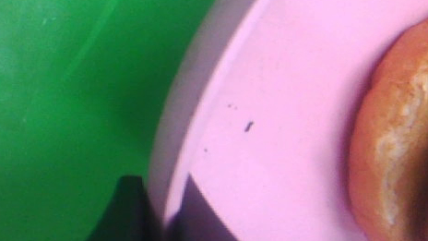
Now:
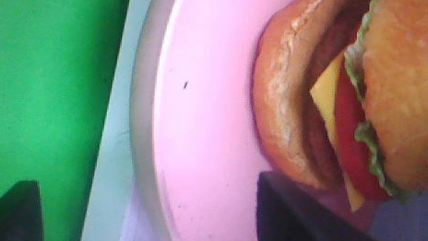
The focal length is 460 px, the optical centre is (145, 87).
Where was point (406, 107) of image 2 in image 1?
out of view
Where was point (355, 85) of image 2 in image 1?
out of view
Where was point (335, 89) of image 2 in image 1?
out of view
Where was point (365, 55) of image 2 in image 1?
out of view
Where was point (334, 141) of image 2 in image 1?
out of view
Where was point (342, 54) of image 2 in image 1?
out of view
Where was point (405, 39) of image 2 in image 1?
out of view
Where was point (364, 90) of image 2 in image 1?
out of view
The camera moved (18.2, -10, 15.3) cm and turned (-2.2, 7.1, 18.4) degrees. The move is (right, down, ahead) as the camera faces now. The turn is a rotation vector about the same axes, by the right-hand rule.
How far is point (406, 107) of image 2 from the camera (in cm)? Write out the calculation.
Match in image 1: out of view, so can't triangulate
Estimated depth ≈ 18.7 cm
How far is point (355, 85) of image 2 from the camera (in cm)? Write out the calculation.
Match in image 1: out of view, so can't triangulate
Estimated depth ≈ 20.4 cm
